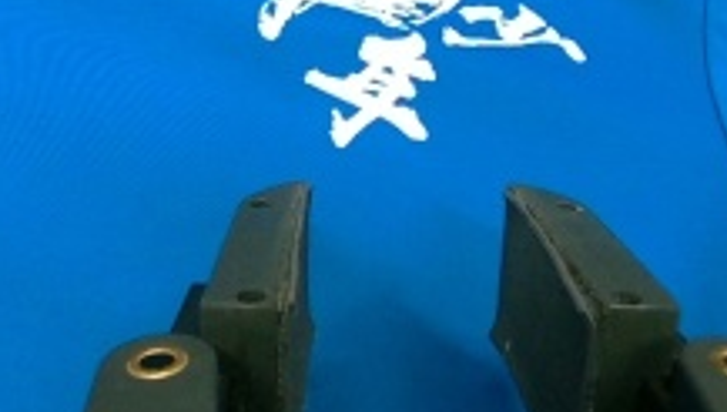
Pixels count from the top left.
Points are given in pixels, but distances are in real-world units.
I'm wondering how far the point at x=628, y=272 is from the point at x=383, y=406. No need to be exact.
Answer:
Around 4 centimetres.
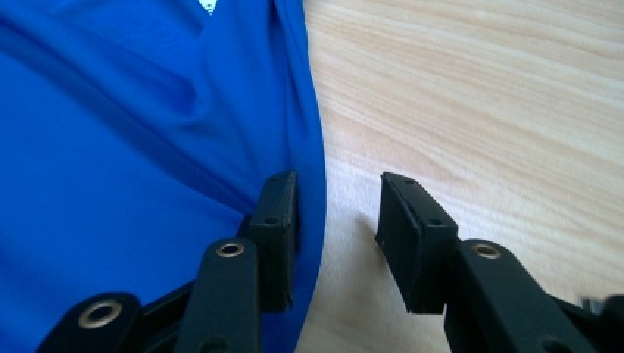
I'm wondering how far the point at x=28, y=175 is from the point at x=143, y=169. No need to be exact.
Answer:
Around 4 centimetres.
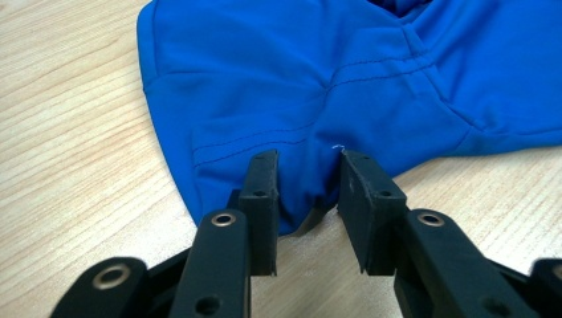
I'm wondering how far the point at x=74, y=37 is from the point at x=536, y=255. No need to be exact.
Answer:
Around 26 centimetres.
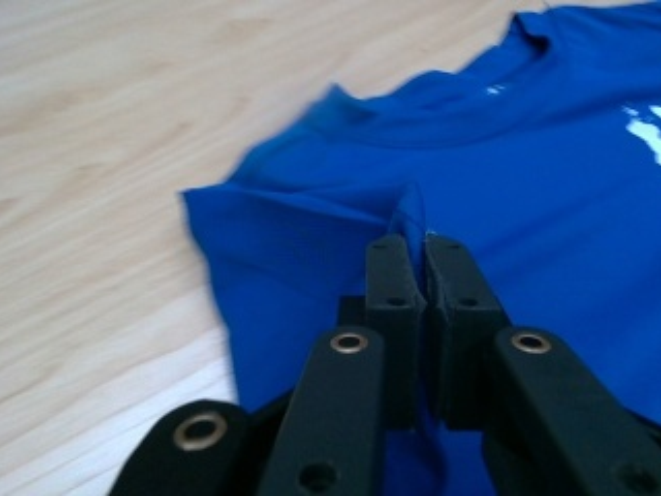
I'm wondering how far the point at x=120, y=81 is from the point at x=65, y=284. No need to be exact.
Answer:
Around 13 centimetres.
